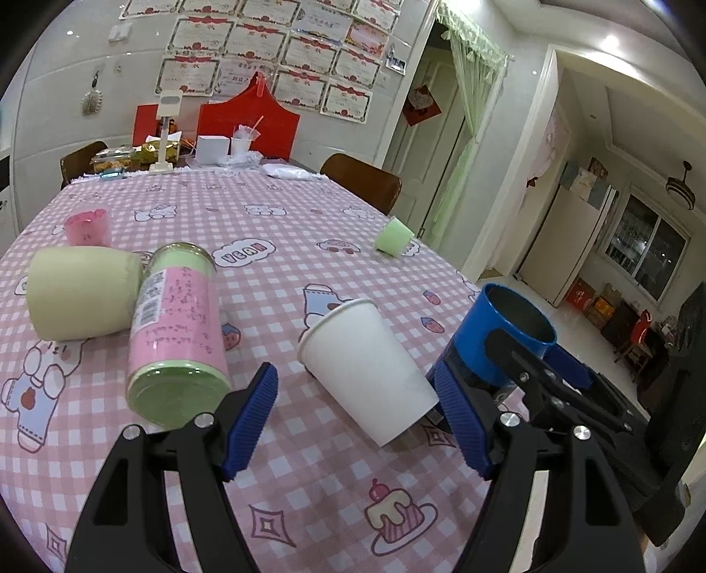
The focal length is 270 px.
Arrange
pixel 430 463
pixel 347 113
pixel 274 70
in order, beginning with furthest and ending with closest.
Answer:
pixel 347 113 → pixel 274 70 → pixel 430 463

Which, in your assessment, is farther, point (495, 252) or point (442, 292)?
point (495, 252)

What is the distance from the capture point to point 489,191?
1.860m

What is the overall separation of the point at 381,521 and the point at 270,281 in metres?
0.258

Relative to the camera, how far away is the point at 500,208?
1.829m

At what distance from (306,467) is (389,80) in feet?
5.498

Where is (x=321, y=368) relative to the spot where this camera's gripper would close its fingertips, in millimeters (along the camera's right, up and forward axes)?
(-21, -13, 42)

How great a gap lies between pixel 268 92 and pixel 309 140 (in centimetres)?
43.5

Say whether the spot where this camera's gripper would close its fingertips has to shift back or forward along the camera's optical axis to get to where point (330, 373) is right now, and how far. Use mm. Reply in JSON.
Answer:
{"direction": "forward", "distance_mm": 37}

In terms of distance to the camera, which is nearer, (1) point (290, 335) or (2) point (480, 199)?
(1) point (290, 335)

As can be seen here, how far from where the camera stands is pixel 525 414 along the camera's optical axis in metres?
0.229

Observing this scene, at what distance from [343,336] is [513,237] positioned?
3.261 metres

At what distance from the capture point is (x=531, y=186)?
195.1cm

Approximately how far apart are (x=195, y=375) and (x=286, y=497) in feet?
0.292

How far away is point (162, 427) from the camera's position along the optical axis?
124 millimetres

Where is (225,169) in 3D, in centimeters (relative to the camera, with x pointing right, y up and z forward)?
(-35.8, 34.9, 63.4)

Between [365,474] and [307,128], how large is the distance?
1403mm

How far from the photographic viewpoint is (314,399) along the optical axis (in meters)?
0.192

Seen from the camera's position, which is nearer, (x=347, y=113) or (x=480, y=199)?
(x=347, y=113)

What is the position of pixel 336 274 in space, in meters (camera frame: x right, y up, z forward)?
(-0.024, 0.026, 0.351)

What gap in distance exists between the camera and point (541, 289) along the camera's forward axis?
2.863 metres

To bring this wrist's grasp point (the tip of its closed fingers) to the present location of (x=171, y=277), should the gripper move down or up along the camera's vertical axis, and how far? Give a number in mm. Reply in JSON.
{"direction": "up", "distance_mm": 47}

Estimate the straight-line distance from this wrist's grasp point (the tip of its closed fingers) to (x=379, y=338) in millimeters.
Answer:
44

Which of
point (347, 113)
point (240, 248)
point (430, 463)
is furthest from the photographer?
point (347, 113)

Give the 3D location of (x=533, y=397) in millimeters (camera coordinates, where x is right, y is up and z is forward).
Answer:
(82, -47, 99)

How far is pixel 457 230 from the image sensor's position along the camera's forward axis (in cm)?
215.0

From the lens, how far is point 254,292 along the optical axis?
0.896 ft
